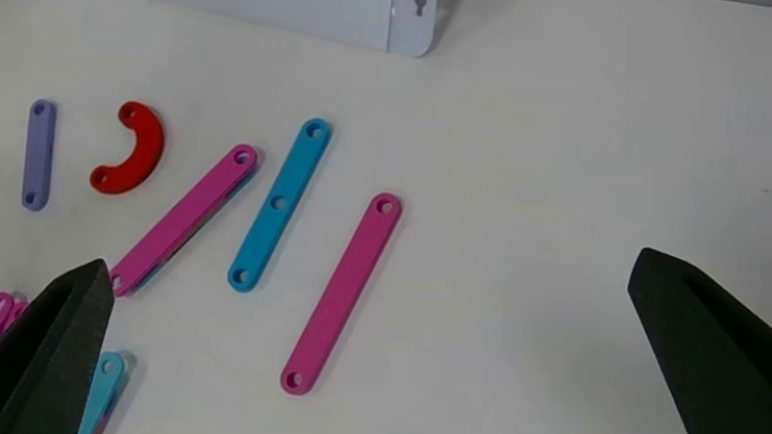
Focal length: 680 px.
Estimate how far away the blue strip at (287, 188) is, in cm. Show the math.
True span ≈ 12.0 cm
Edges: (236, 289), (323, 119)
Span in pixels = sqrt((323 - 236)^2 + (289 - 119)^2) = 191 px
Depth = focal length * true span / span in pixels = 680 * 12.0 / 191 = 42.7 cm
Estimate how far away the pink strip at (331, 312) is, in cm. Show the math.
True span ≈ 13.0 cm
Edges: (289, 393), (393, 195)
Span in pixels = sqrt((393 - 289)^2 + (393 - 195)^2) = 224 px
Depth = focal length * true span / span in pixels = 680 * 13.0 / 224 = 39.5 cm
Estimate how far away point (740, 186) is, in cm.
34.5
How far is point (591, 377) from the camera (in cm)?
34.4
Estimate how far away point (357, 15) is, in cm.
42.5
